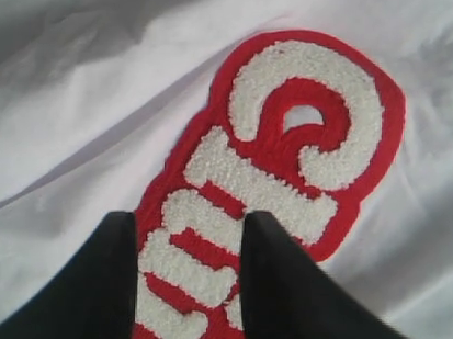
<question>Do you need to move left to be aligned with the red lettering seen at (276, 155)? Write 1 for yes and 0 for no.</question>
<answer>0</answer>
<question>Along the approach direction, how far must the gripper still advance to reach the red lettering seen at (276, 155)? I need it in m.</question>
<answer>The red lettering seen at (276, 155): 0.126 m.</answer>
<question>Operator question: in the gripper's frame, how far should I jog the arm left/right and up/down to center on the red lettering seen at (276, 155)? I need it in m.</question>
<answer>Move the gripper 0.044 m right and 0.041 m down.</answer>
